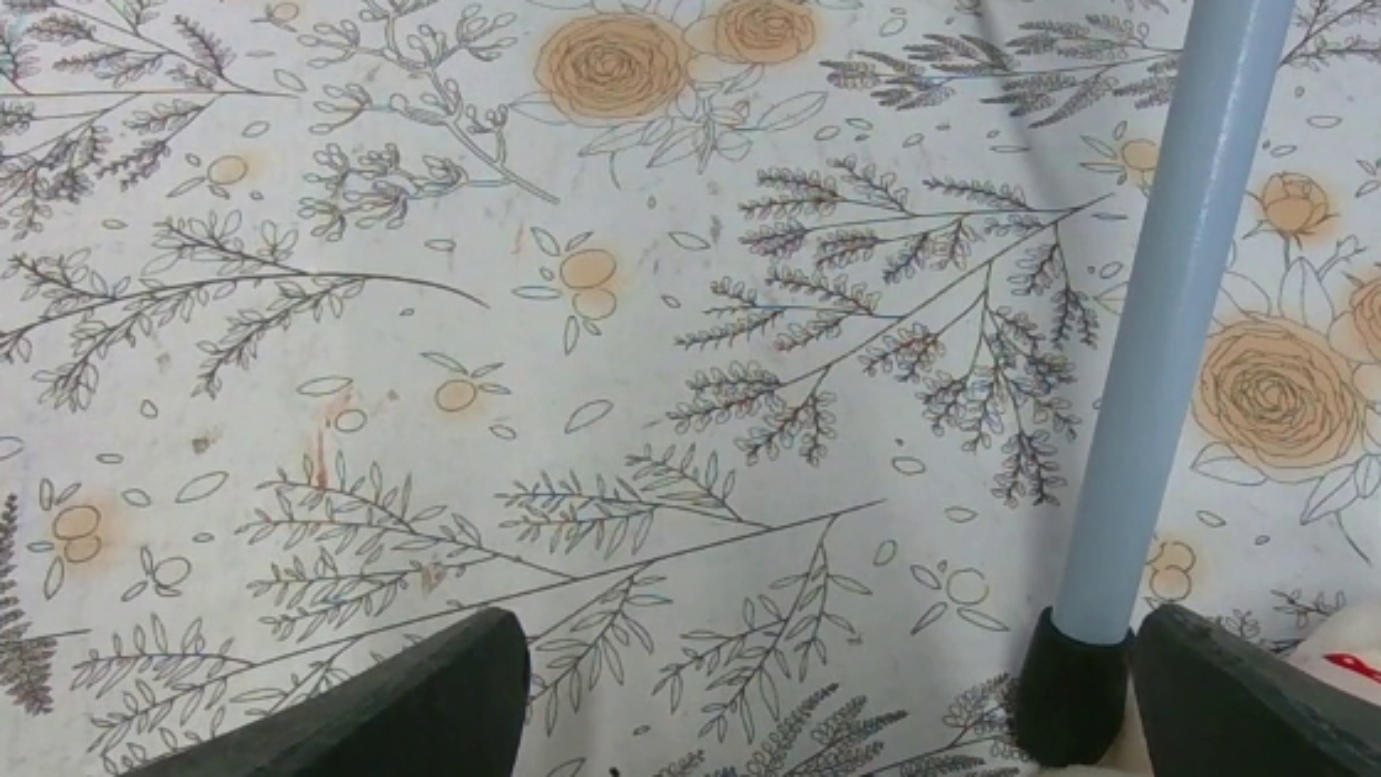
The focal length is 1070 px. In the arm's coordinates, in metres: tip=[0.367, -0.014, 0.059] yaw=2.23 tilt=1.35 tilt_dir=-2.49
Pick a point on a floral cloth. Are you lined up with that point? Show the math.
Floral cloth: pixel (479, 252)
Spot straight below the gripper: (824, 735)
Gap right in the picture ≈ -0.080 m
Gap up in the picture ≈ 0.111 m
Picture right, in the arm's axes = (cos(yaw), sin(yaw)) = (cos(2.23), sin(2.23)) = (-0.612, 0.790)
Picture up, in the arm's axes = (-sin(yaw), cos(yaw)) = (-0.790, -0.612)
Move = gap right × picture right + gap up × picture up = -0.080 × (-0.612, 0.790) + 0.111 × (-0.790, -0.612) = (-0.039, -0.131) m
New position = tip + move = (0.367, -0.014) + (-0.039, -0.131) = (0.328, -0.145) m
Distance to move = √((-0.039)² + (-0.131)²) = 0.137 m
Lined up (within 0.02 m)? 0.137 ≥ 0.02, so no
